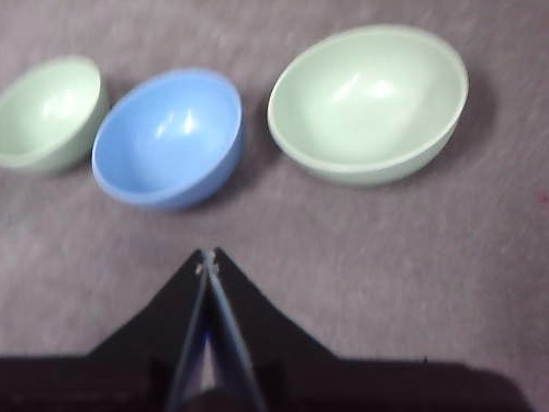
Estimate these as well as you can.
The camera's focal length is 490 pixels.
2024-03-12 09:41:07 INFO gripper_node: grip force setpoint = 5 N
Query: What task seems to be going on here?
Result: The gripper may be about to pick up or move one of the bowls, though it isn't holding anything yet.
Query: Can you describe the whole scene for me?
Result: Three empty bowls, two pale green and one blue between them, sit in a row on a greyish-brown surface. The dark jaws of a gripper reach in from the bottom of the view. The picture is somewhat blurry.
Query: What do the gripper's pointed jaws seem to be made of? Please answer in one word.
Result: Plastic
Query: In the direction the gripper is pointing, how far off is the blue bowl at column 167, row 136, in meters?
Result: 0.343 metres
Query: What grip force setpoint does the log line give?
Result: 5 N
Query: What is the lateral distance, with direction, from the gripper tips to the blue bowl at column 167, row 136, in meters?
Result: Left by 0.039 metres
